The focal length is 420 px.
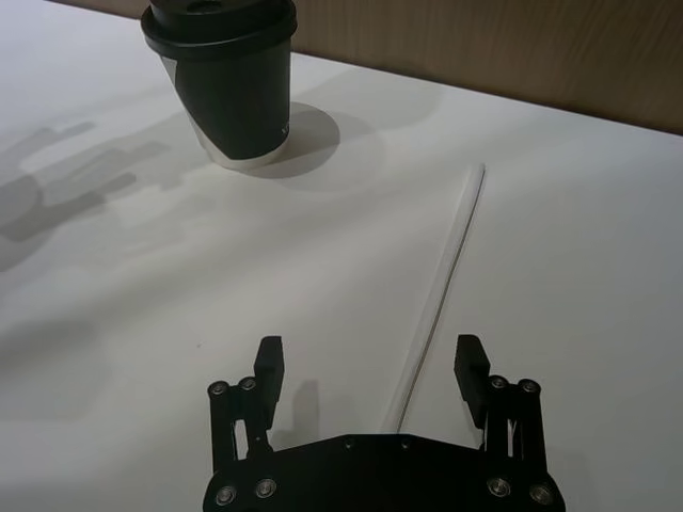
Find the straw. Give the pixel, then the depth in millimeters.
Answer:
(444, 278), 248 millimeters

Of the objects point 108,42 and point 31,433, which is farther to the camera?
point 108,42

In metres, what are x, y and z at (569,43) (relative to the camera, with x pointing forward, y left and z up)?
(0.314, -0.171, 0.162)

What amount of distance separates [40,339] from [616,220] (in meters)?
0.356

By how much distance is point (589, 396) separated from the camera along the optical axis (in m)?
0.208

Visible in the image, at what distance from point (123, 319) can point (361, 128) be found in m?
0.218

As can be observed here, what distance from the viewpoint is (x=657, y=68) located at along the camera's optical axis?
1.000 ft

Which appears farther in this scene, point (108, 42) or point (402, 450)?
point (108, 42)

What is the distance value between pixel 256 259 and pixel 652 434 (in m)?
0.224

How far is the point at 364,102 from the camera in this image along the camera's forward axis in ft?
1.163

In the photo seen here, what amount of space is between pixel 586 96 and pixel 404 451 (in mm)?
344

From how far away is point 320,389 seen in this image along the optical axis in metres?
0.207

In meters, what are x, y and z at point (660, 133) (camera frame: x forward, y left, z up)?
(0.330, -0.251, 0.097)

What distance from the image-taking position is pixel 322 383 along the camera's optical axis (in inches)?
8.21

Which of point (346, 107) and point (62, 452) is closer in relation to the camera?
point (62, 452)

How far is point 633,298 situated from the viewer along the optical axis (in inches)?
9.56

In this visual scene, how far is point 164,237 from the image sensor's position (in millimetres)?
265

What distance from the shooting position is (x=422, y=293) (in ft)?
0.793
